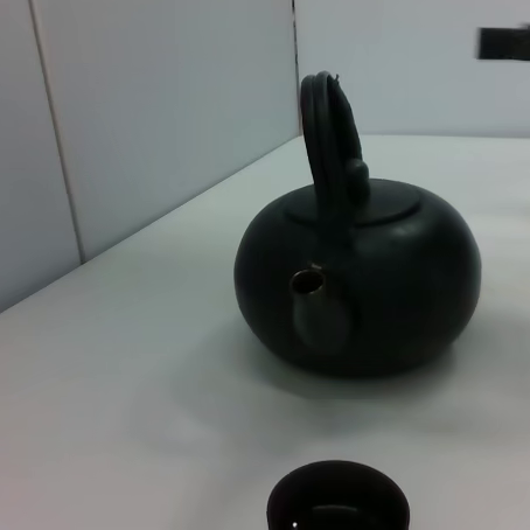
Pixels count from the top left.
What distance is the teapot near (356, 270) from the camera at? 33.9 centimetres.
longest dimension the handle near (330, 136) 7.8 centimetres.
i need the depth for the handle near (330, 136) 34.1 centimetres.
